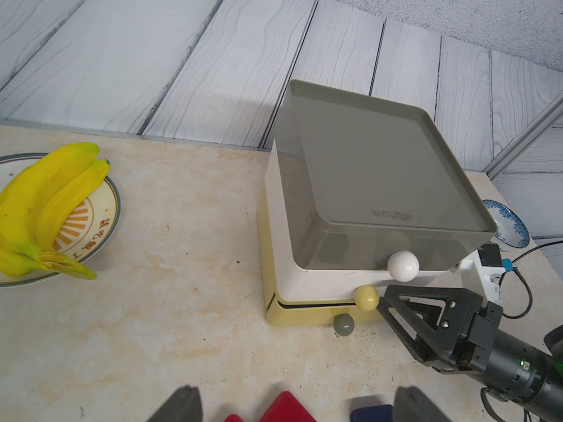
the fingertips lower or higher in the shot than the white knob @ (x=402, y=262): lower
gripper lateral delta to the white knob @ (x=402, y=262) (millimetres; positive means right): +106
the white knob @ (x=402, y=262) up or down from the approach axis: down
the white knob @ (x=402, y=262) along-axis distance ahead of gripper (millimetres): 159
